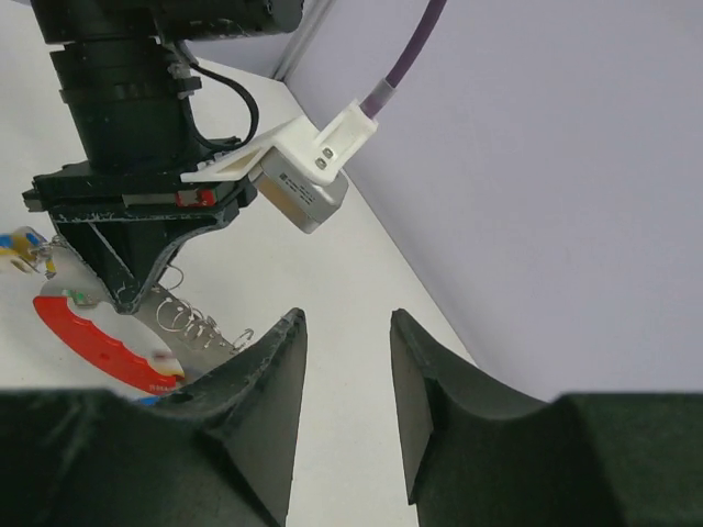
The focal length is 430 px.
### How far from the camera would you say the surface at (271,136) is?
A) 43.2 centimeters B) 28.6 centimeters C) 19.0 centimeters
C) 19.0 centimeters

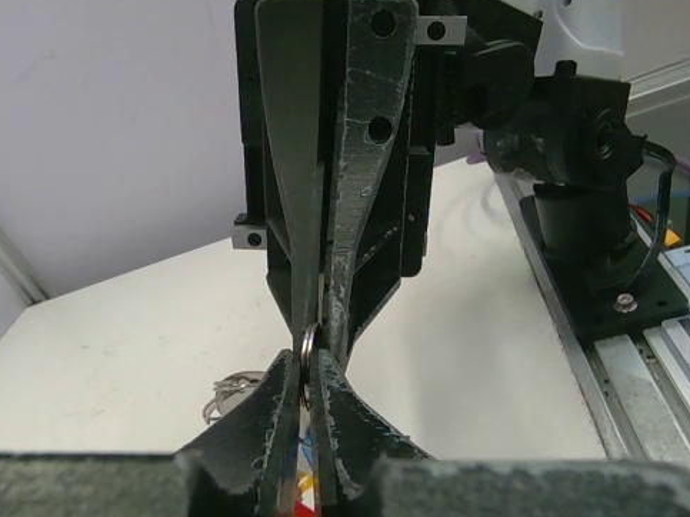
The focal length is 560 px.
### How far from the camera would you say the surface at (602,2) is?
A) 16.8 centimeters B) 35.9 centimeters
B) 35.9 centimeters

